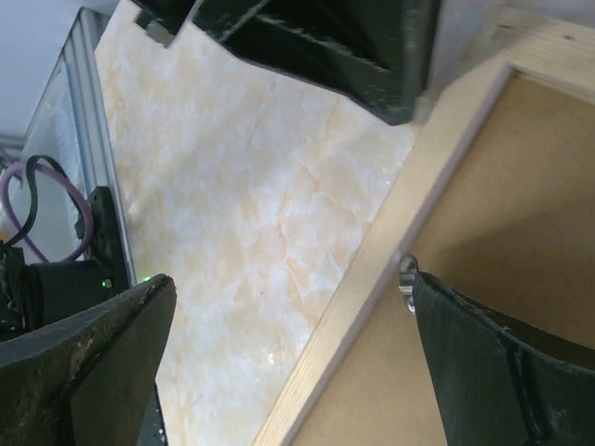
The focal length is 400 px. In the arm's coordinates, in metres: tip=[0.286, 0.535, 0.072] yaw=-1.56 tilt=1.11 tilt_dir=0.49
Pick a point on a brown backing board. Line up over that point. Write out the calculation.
Brown backing board: pixel (560, 234)
Going straight down, the gripper lands at: (358, 275)
Gap right in the picture ≈ 0.079 m
Gap up in the picture ≈ 0.017 m
Picture right, in the arm's axes = (cos(yaw), sin(yaw)) = (cos(-1.56), sin(-1.56)) = (0.011, -1.000)
Picture up, in the arm's axes = (-sin(yaw), cos(yaw)) = (1.000, 0.011)
Move = gap right * picture right + gap up * picture up = 0.079 * (0.011, -1.000) + 0.017 * (1.000, 0.011) = (0.018, -0.079) m
Goal = tip + move = (0.286, 0.535) + (0.018, -0.079) = (0.304, 0.456) m
Distance to move = sqrt(0.018^2 + (-0.079)^2) = 0.081 m
Lined up before the move (within 0.02 m)? 0.081 >= 0.02, so no
